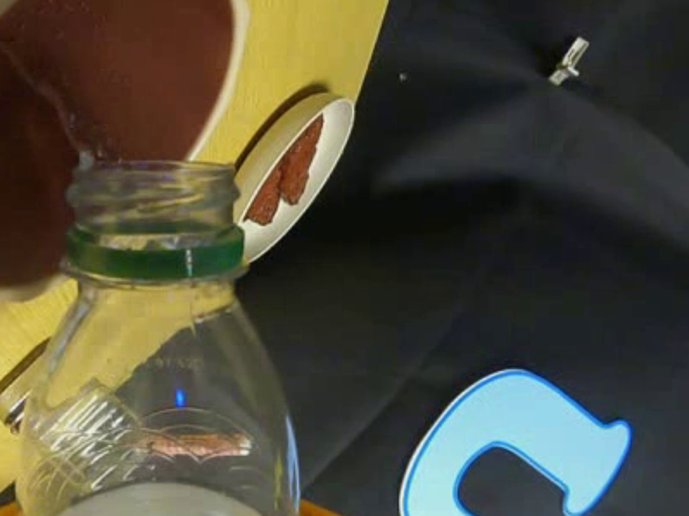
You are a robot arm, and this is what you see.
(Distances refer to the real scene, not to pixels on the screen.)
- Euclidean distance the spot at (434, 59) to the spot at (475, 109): 134 millimeters
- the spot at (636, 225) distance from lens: 912 millimeters
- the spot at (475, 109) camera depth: 929 millimeters
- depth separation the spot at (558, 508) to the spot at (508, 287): 134 millimeters
